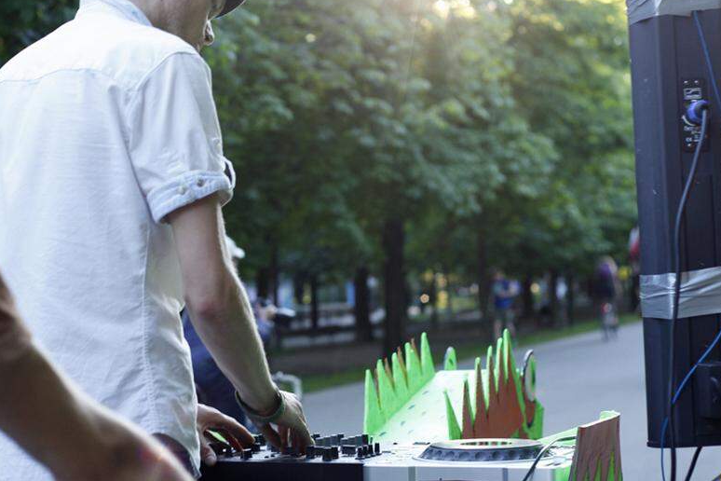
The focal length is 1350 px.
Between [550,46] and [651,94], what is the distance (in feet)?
71.5

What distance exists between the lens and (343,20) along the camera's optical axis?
1810cm

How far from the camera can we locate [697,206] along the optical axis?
3297 millimetres

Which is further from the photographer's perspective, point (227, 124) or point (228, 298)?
point (227, 124)

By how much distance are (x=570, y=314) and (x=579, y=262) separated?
6.55 m

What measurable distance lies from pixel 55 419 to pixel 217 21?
12.8 meters

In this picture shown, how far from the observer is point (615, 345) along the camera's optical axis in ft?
103

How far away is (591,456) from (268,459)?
0.69 metres

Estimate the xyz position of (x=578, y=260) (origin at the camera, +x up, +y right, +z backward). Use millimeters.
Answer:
(-538, 5906, -37218)

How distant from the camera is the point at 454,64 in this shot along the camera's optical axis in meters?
20.6

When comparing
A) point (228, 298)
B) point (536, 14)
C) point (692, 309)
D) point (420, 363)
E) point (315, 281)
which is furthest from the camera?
point (315, 281)

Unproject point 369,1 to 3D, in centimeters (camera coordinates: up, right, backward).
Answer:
(322, 12, -1819)

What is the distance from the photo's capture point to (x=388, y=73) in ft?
63.7

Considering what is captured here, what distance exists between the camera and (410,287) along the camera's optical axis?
51.1 meters

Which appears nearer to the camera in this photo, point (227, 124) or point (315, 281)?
point (227, 124)

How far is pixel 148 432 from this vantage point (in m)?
2.22

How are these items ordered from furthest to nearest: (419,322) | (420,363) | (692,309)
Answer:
(419,322) > (420,363) > (692,309)

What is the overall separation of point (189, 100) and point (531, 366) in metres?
2.51

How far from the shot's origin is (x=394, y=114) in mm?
19758

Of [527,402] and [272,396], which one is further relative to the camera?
[527,402]

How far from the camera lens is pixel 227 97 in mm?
15584

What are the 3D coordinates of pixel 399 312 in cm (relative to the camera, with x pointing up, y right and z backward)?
(-133, 71, -2511)

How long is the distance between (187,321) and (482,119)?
16.5 meters
